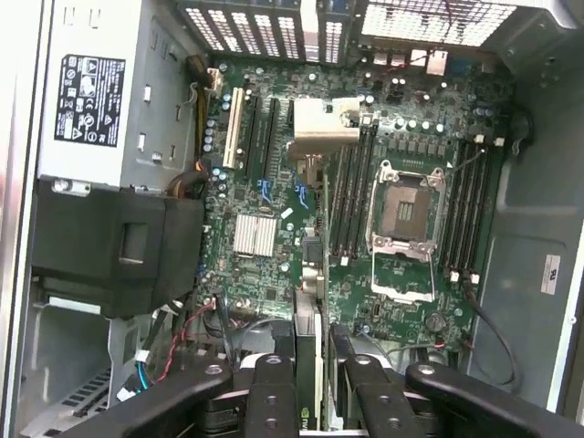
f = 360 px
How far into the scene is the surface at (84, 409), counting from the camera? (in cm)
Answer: Depth: 32.7 cm.
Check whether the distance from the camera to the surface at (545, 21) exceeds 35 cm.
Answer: no
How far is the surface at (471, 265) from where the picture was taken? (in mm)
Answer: About 379 mm.
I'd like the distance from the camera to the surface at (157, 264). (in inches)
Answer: Maybe 11.6 in.
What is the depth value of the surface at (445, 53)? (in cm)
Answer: The camera is 34.8 cm from the surface at (445, 53).
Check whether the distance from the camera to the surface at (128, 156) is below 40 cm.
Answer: yes
